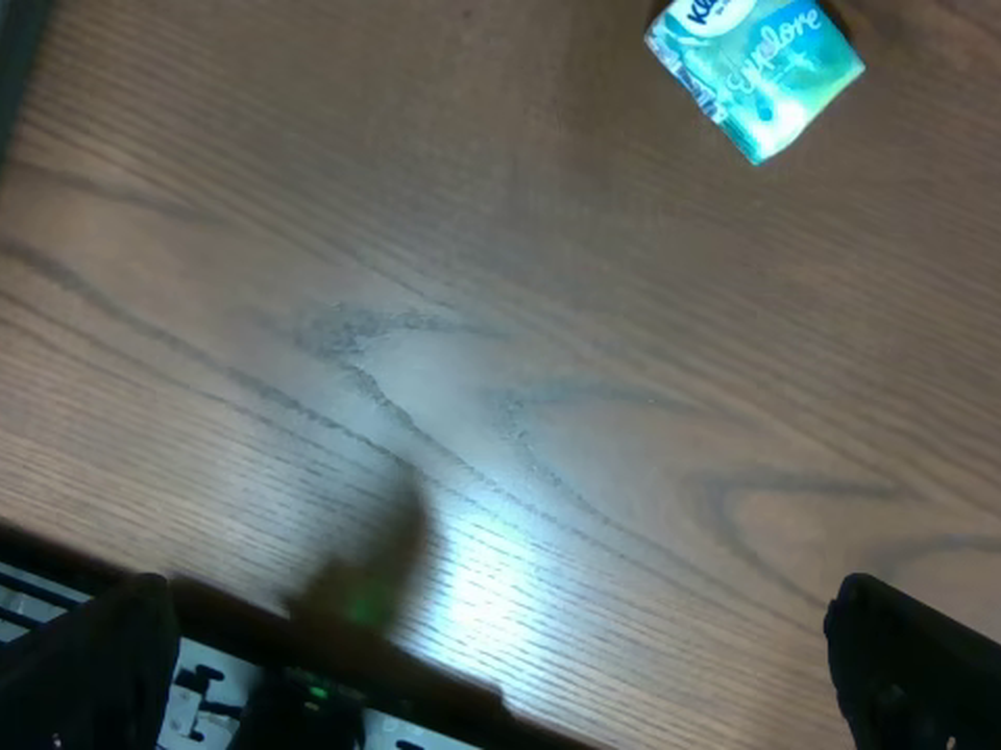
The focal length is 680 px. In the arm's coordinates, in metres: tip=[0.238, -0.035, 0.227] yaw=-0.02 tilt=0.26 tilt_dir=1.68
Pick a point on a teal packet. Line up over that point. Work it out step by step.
Teal packet: pixel (762, 59)
Where the gripper would land: (507, 347)
Offset right in the picture ≈ 0.100 m
Offset up in the picture ≈ 0.125 m
Picture right, in the arm's axes = (cos(yaw), sin(yaw)) = (cos(-0.02), sin(-0.02)) = (1.000, -0.020)
Picture up, in the arm's axes = (-sin(yaw), cos(yaw)) = (0.020, 1.000)
Move = offset right × picture right + offset up × picture up = 0.100 × (1.000, -0.020) + 0.125 × (0.020, 1.000) = (0.103, 0.123) m
Target = tip + move = (0.238, -0.035) + (0.103, 0.123) = (0.341, 0.088) m
Distance to move = √(0.103² + 0.123²) = 0.160 m
Lined up before moving (within 0.02 m)? 0.160 ≥ 0.02, so no
